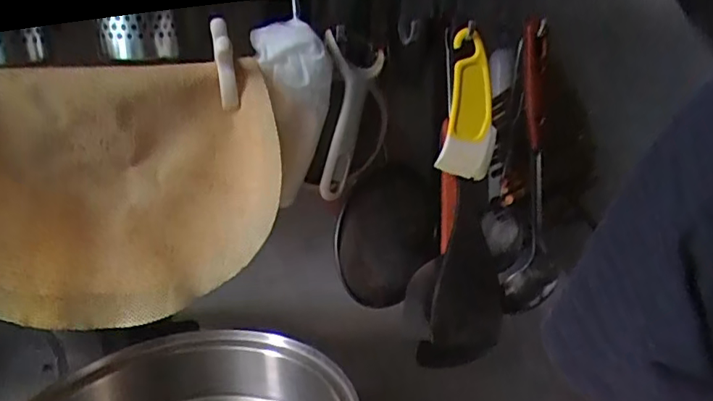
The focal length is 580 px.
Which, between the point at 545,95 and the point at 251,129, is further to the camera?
the point at 545,95

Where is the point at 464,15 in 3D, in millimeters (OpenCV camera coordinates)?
(100, -171, 533)

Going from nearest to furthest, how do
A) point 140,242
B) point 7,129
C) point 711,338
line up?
point 711,338
point 7,129
point 140,242

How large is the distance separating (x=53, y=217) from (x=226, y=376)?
226mm

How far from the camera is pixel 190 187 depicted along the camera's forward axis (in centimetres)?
45.6

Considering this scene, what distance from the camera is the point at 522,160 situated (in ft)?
1.889

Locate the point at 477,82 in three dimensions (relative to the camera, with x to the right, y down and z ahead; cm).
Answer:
(11.3, -11.0, 53.6)

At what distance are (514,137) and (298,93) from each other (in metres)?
0.241

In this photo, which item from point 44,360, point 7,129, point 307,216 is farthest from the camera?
point 307,216

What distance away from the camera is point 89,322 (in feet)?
1.453

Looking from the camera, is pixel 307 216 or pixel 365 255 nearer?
pixel 365 255

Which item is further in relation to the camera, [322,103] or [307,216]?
[307,216]

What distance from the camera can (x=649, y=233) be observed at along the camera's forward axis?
0.765 feet

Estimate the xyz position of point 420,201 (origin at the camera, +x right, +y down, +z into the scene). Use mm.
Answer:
(78, 1, 703)

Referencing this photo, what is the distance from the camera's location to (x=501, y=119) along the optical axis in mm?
586

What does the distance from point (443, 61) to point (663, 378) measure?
452 millimetres

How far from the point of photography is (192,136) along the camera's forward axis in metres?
0.432

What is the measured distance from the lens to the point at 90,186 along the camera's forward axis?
17.09 inches

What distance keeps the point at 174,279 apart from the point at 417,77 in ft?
1.014

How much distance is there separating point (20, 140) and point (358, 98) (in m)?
0.254

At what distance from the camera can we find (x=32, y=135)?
40.6cm

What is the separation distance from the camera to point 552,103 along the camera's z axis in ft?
1.897

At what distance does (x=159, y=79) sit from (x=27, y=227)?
15.0cm
